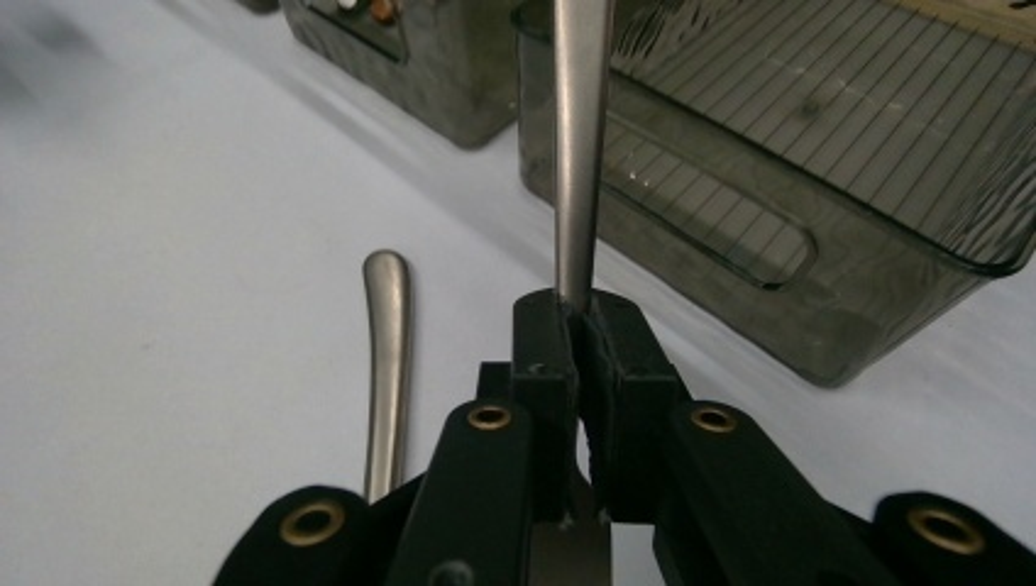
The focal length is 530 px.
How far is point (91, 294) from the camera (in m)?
0.215
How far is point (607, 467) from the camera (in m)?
0.074
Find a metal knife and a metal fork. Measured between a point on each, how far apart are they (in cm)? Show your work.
Metal knife: at (389, 355), depth ≈ 19.2 cm
Metal fork: at (580, 125), depth ≈ 8.4 cm
Difference in the image plane ≈ 7.4 cm
Depth difference = 19.2 − 8.4 = 10.8 cm
Total distance = √(difference in the image plane² + depth difference²) = √(7.4² + 10.8²) = 13.1 cm
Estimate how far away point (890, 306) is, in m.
0.138
